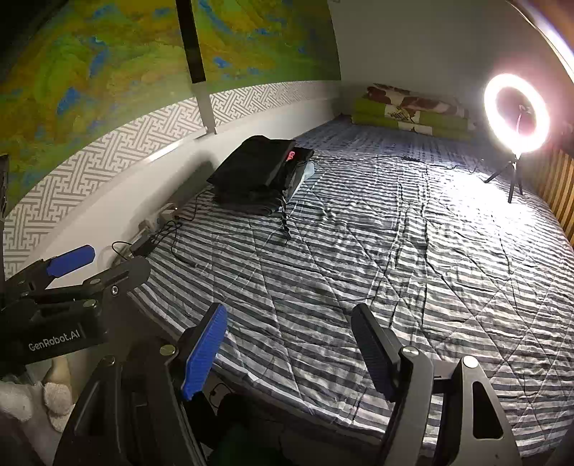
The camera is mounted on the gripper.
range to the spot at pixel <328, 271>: 0.397 m
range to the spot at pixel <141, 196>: 0.604 m
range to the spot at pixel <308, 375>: 0.261 m
